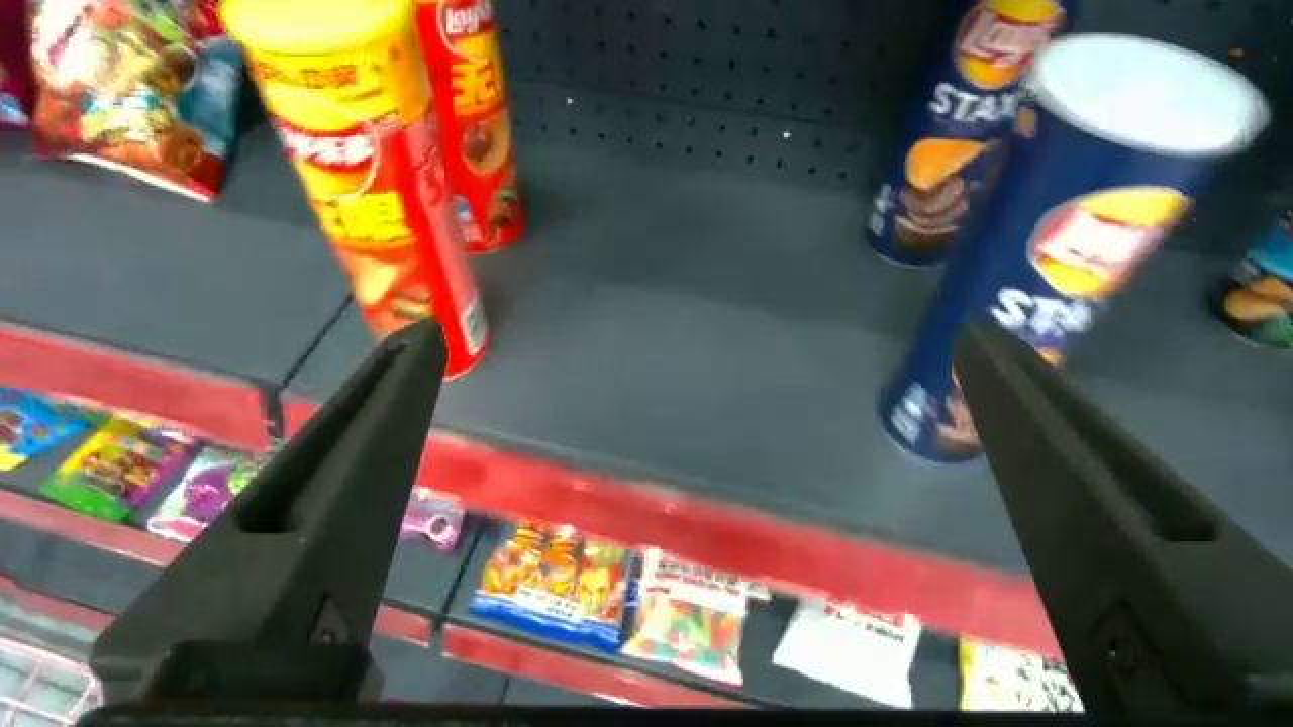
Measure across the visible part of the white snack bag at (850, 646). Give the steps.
Real size ≈ 12.9 cm
Opposite edges: (787, 628), (910, 663)
Apparent size = √((910 − 787)² + (663 − 628)²) = 128 px
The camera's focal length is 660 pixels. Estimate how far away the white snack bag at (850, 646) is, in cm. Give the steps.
Depth = focal length × real size ÷ apparent size = 660 × 12.9 ÷ 128 = 66.5 cm
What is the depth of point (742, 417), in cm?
38.2
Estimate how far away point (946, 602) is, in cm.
34.0
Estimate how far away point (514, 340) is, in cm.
41.4
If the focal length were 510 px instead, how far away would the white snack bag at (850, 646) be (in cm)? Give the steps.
Depth = focal length × real size ÷ apparent size = 510 × 12.9 ÷ 128 = 51.4 cm
